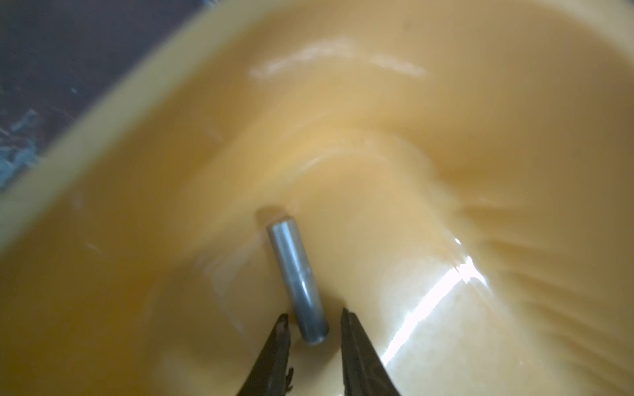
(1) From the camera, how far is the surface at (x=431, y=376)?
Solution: The camera is 3.8 in from the surface at (x=431, y=376).
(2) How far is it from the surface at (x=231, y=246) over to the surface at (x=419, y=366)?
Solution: About 3.8 in apart.
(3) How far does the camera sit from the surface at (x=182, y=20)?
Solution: I'd estimate 3.7 in.
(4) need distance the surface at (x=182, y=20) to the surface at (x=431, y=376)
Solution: 7.1 in
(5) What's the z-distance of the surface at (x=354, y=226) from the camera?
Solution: 3.7 in from the camera.
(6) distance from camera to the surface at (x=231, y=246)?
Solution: Roughly 3.8 in from the viewpoint.
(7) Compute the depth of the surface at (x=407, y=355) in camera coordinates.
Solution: Estimated at 3.8 in.
